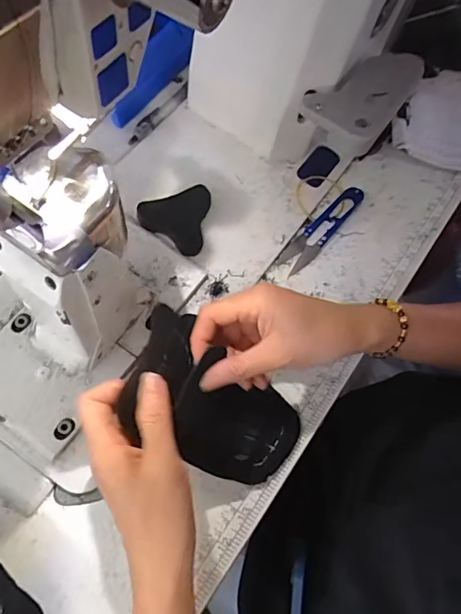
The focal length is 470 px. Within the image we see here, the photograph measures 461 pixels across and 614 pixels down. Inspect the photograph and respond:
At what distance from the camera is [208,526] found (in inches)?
13.85

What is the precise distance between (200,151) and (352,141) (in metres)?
0.157

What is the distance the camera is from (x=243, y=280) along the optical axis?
437mm

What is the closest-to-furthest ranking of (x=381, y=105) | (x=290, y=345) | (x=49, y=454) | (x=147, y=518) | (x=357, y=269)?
1. (x=147, y=518)
2. (x=290, y=345)
3. (x=49, y=454)
4. (x=381, y=105)
5. (x=357, y=269)

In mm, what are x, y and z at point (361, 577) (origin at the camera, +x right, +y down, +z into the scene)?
(81, 168, 285)

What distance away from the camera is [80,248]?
25.1cm

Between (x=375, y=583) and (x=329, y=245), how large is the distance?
29.1 cm

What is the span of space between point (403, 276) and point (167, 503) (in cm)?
30.0

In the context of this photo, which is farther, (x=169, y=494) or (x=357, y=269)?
(x=357, y=269)

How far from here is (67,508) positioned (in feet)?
1.162

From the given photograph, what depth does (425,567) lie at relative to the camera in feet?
0.796

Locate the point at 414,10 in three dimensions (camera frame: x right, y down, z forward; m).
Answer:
(0.201, -0.324, 0.525)

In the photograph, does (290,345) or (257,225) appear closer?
(290,345)

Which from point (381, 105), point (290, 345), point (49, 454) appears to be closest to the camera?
point (290, 345)

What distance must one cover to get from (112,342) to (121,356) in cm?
1.3

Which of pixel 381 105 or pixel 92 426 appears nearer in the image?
pixel 92 426

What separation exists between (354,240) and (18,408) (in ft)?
1.094

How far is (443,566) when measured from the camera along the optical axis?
0.232 metres

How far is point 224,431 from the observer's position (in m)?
0.361

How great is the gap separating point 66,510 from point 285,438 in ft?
0.580

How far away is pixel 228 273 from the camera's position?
438mm

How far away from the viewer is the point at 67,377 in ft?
1.240

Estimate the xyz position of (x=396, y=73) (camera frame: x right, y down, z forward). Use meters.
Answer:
(0.146, -0.205, 0.419)
